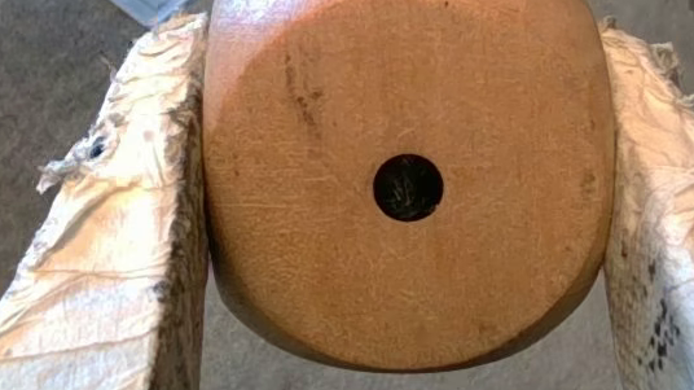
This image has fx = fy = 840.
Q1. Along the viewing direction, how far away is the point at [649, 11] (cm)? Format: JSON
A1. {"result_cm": 85.6}

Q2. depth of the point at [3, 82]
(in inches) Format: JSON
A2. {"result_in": 35.1}

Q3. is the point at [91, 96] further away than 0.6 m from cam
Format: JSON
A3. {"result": true}

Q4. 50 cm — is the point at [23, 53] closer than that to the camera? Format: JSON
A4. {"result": false}

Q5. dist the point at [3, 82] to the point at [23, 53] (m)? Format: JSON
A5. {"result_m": 0.040}

